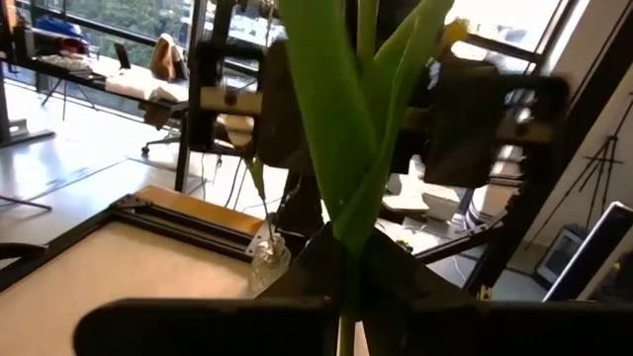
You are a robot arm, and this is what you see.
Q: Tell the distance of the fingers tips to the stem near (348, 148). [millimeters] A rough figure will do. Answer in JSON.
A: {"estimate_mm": 36}
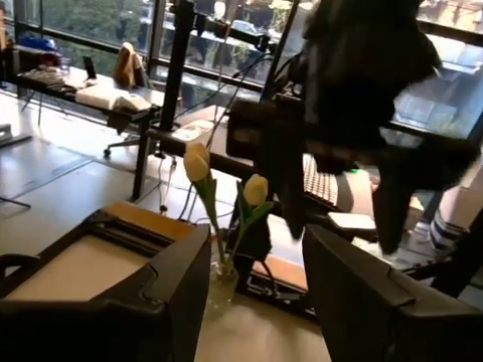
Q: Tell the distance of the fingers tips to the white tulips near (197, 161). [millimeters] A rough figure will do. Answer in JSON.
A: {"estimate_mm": 385}
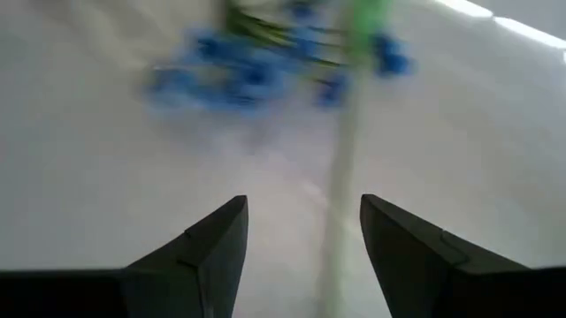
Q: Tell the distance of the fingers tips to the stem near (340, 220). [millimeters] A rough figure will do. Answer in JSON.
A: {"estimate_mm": 79}
